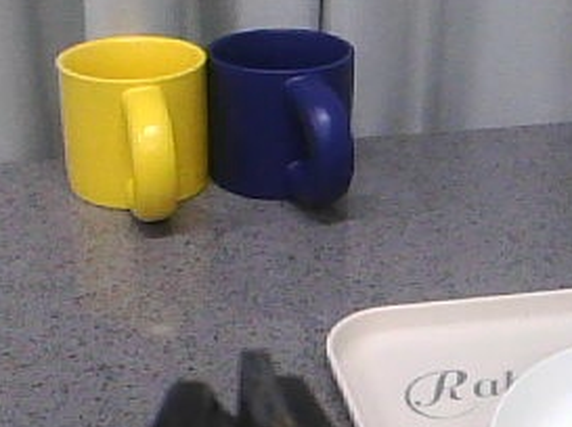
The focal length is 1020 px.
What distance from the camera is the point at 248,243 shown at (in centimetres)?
56.1

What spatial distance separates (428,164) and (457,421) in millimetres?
270

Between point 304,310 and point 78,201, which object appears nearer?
point 304,310

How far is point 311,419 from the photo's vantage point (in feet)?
0.349

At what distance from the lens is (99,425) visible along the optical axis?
1.364ft

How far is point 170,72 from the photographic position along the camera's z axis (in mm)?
625

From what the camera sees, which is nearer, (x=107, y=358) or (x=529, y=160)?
(x=107, y=358)

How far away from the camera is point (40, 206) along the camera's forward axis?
0.604m

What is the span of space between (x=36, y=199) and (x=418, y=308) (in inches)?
10.13

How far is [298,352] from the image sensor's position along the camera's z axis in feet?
1.531

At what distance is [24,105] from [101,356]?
260mm

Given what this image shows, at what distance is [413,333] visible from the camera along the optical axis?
47.6cm

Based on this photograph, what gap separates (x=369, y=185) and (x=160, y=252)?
149 mm

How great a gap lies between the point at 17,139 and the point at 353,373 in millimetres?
325

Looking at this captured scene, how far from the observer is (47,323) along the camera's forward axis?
0.487 meters

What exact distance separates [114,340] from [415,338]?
139 mm

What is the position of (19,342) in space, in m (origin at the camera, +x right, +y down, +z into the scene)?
(-0.124, 0.060, 0.472)

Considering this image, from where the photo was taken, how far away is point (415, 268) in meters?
0.538

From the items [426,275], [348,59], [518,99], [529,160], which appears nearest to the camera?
[426,275]

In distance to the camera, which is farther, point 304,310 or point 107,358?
point 304,310

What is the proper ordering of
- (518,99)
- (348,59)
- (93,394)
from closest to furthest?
(93,394), (348,59), (518,99)

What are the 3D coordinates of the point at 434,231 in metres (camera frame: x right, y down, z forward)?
(0.083, 0.010, 0.577)

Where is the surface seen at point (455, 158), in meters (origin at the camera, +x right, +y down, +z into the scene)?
(0.110, -0.036, 0.674)
